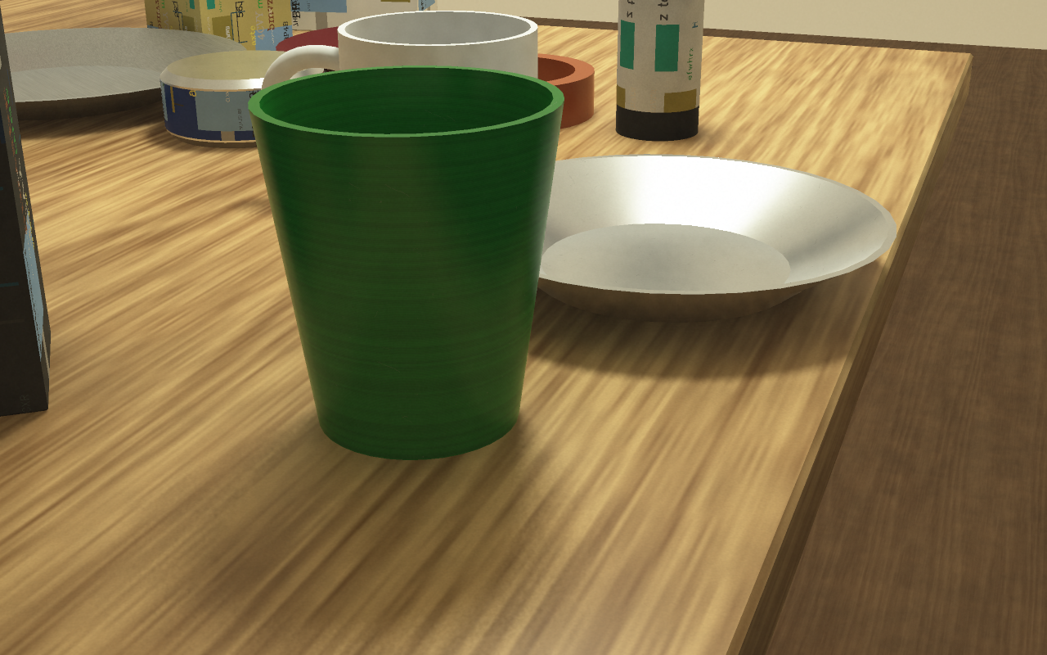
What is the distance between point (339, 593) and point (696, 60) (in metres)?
0.438

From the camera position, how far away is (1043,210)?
2.977 metres

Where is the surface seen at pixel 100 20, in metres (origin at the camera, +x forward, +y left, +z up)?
(1.025, 0.330, 0.240)

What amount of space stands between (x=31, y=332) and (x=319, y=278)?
3.90 inches

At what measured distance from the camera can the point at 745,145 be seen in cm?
67.2

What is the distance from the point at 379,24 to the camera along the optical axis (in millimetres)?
589

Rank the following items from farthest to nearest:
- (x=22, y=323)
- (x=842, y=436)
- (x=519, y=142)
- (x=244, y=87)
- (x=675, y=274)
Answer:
(x=244, y=87) → (x=675, y=274) → (x=842, y=436) → (x=22, y=323) → (x=519, y=142)

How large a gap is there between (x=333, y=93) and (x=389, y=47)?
14.8cm

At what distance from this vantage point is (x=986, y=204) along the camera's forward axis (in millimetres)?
3018

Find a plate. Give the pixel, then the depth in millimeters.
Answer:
[699, 235], 529 millimeters

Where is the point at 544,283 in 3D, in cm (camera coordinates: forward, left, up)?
(44.1, -0.7, 1.5)

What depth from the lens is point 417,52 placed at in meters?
0.524

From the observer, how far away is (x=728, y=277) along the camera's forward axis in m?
0.484

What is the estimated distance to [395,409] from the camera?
1.168 feet

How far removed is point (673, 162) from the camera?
56.3 centimetres

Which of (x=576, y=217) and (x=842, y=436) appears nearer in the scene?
(x=842, y=436)

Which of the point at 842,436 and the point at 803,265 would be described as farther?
the point at 803,265

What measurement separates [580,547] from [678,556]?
0.024 meters
